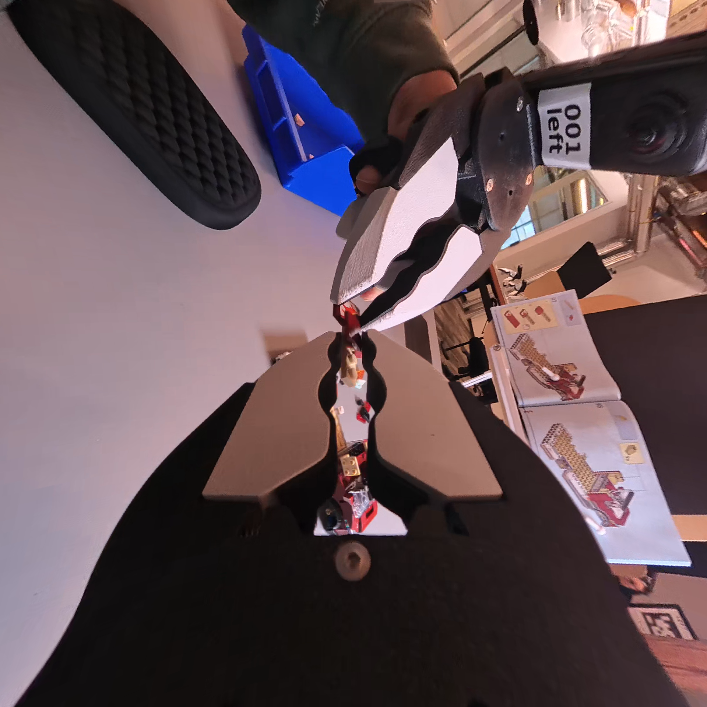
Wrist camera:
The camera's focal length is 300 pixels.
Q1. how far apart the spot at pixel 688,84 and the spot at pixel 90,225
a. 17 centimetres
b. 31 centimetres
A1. b

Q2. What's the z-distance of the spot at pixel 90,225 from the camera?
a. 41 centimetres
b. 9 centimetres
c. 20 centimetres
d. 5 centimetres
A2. c

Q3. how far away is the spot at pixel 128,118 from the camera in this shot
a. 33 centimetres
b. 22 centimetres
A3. b

